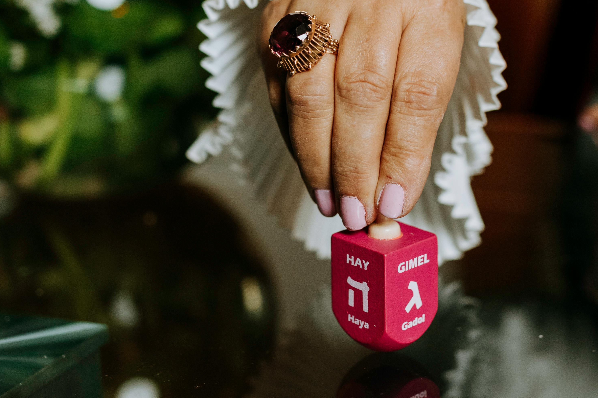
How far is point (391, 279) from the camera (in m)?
0.385
